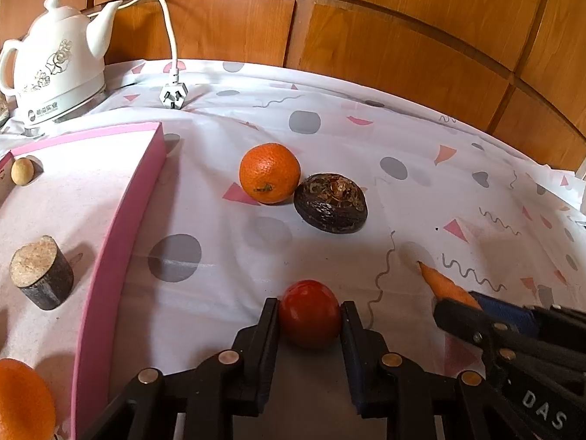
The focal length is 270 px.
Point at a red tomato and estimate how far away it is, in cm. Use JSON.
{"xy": [309, 313], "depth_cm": 10.3}
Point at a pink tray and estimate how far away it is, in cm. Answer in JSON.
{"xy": [115, 238], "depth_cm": 9.8}
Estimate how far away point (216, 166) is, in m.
0.181
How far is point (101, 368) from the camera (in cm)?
7.1
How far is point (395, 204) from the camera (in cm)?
21.0
